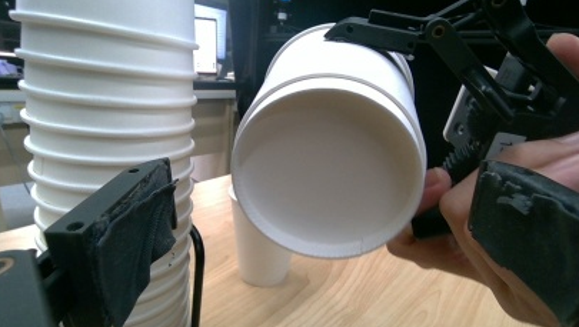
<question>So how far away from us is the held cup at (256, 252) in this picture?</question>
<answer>approx. 342 mm</answer>
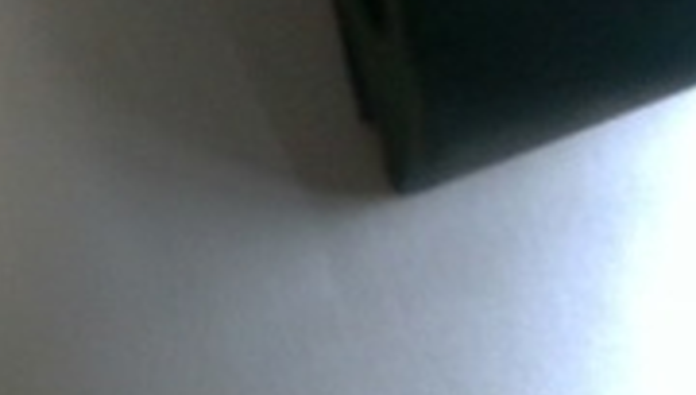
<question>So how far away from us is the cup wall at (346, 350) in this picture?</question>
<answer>approx. 53 mm</answer>
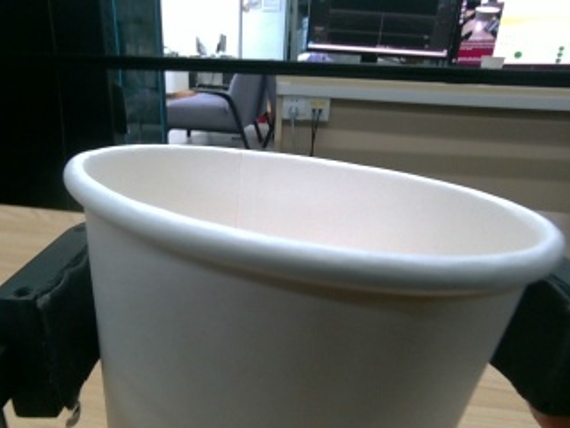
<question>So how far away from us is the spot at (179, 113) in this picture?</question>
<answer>approx. 3146 mm</answer>
